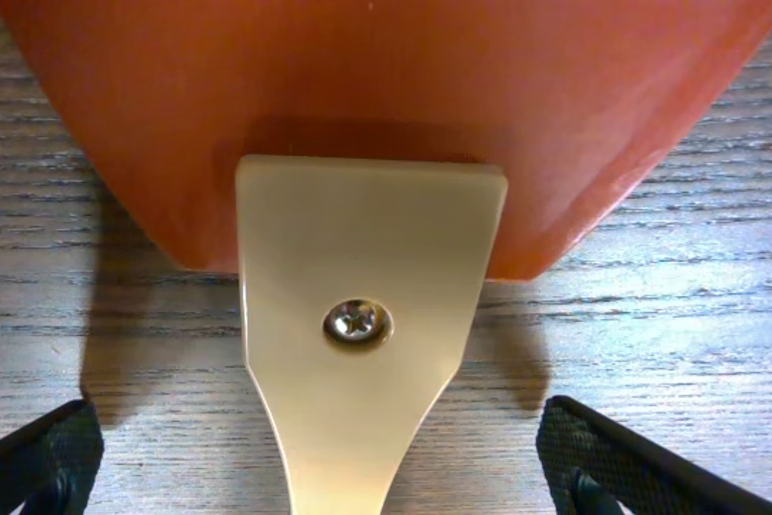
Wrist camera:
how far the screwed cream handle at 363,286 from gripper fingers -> 44 millimeters
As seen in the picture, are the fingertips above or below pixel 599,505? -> above
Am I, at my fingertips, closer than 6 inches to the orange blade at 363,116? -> yes
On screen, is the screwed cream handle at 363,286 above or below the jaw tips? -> above
